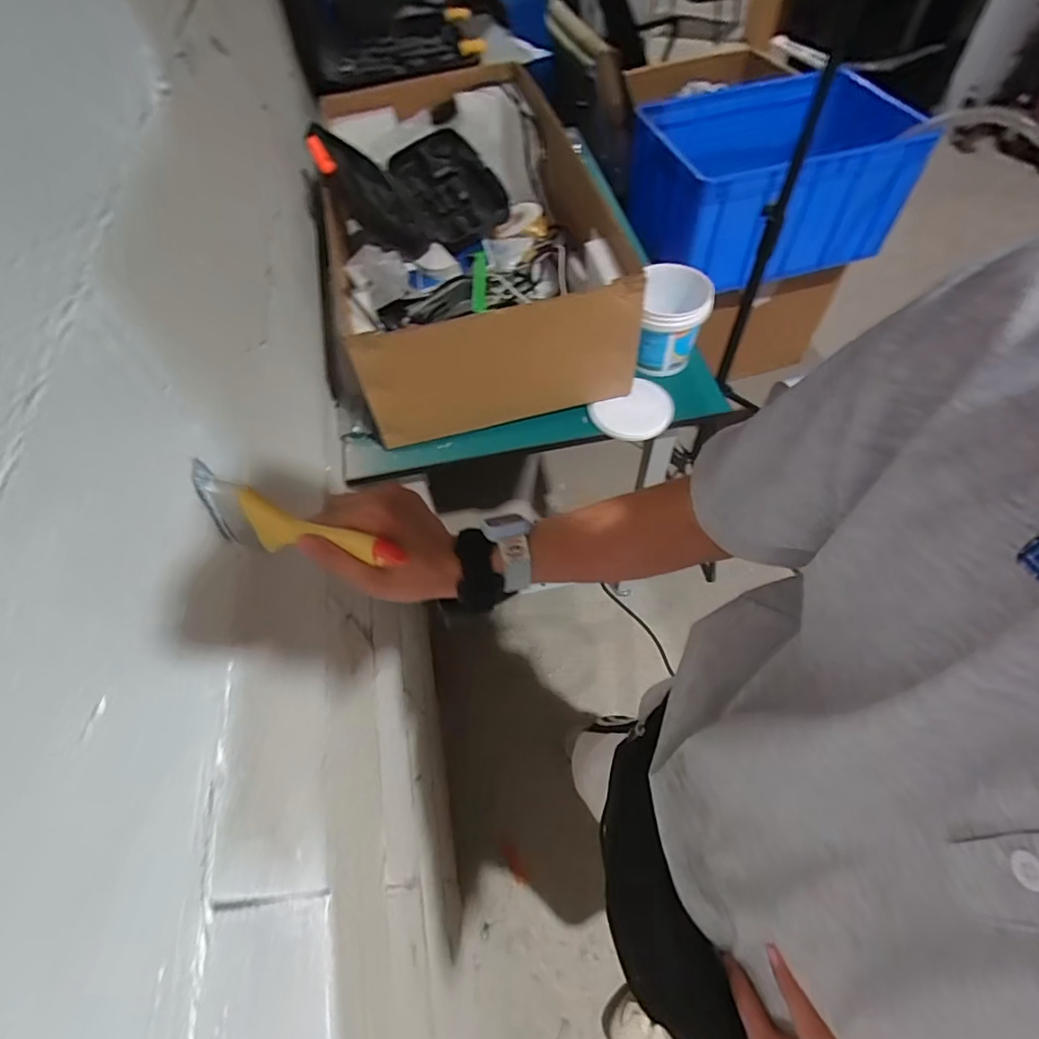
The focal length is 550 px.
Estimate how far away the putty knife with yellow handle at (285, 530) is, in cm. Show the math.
Opposite edges: (190, 472), (401, 563)
Actual span ≈ 16.6 cm
Apparent span = sqrt((401 - 190)^2 + (563 - 472)^2) = 230 px
Distance = focal length * actual span / apparent span = 550 * 16.6 / 230 = 39.7 cm
